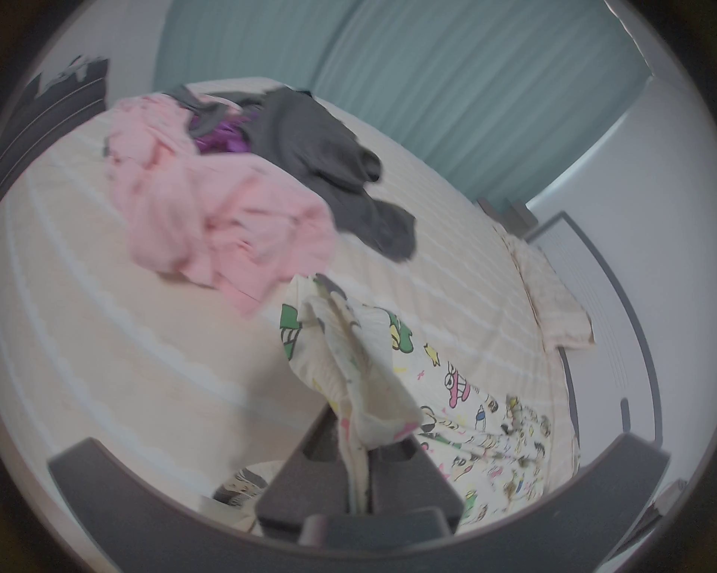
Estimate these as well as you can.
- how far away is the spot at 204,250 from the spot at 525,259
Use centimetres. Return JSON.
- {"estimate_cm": 116.4}
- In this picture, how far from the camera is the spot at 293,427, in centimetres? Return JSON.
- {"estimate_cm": 12.8}
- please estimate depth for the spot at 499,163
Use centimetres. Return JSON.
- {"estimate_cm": 105.0}
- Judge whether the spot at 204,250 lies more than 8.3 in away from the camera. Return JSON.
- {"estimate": false}
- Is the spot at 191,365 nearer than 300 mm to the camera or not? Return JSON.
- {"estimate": true}
